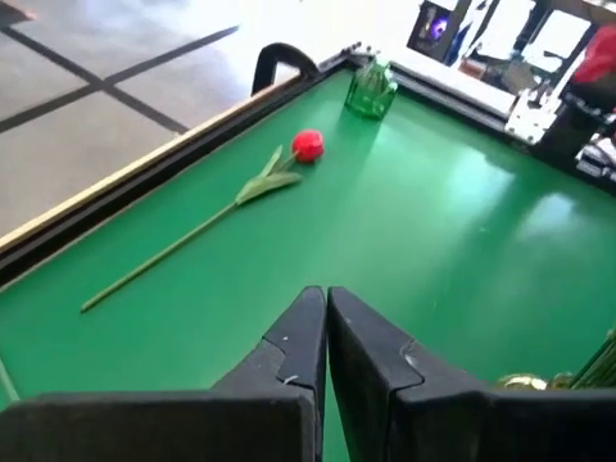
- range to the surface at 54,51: 2.064 m
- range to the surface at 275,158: 0.489 m
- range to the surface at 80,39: 2.209 m
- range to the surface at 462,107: 0.690 m
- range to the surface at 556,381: 0.225 m
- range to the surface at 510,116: 0.696 m
